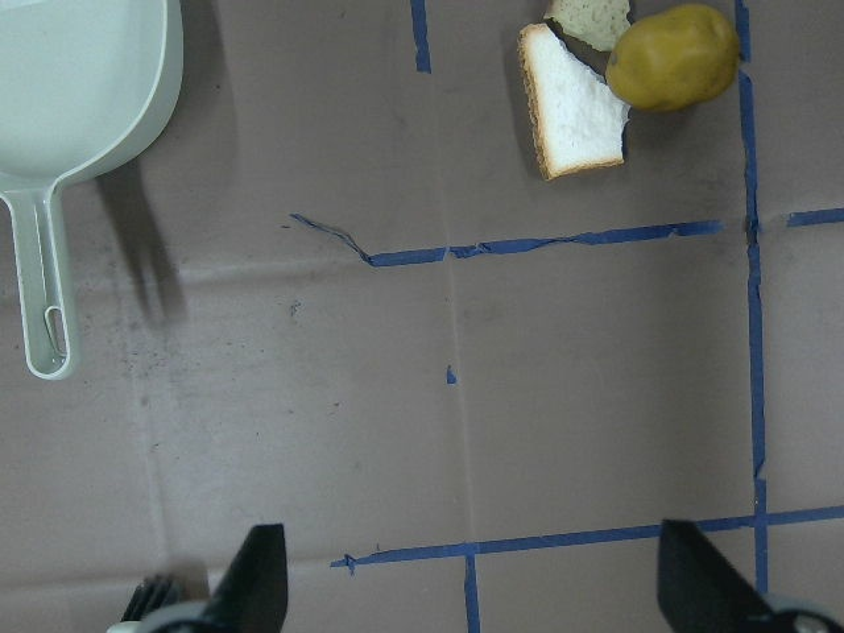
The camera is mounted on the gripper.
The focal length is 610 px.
- the bread seen at <578, 119> L/R of the fingertips: right
- gripper approach offset of the bread seen at <578, 119>: 303 mm
